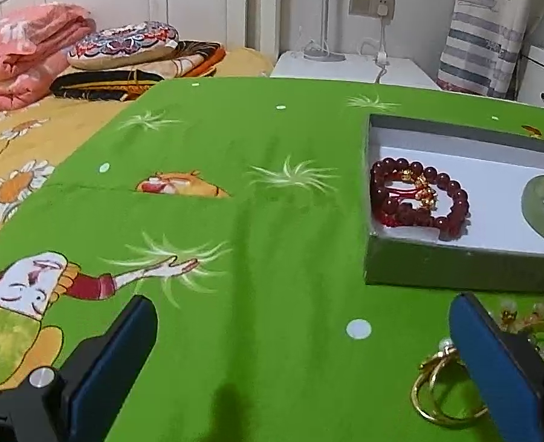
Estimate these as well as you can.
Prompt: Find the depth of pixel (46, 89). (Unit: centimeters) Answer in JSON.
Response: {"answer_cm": 103.2}

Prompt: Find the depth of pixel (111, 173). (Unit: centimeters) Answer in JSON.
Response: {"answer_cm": 29.1}

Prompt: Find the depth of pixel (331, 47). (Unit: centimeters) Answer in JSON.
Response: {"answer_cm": 132.3}

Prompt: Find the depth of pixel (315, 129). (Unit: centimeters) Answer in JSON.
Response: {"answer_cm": 35.6}

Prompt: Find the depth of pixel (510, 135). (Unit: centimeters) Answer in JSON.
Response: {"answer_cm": 28.6}

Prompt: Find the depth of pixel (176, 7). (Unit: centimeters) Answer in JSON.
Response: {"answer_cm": 125.6}

